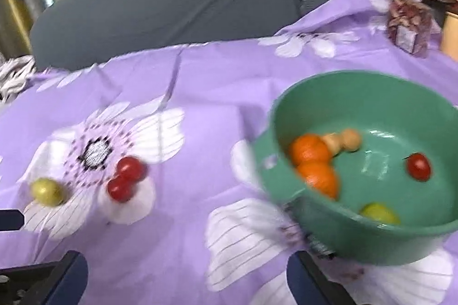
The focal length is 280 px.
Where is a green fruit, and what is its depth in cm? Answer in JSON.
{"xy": [385, 212], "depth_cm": 17.6}
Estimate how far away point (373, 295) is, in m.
0.159
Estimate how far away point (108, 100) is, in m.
0.463
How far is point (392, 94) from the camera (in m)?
0.235
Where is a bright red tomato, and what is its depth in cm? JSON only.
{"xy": [129, 167], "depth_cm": 30.6}
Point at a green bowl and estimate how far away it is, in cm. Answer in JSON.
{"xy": [401, 118], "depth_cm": 23.8}
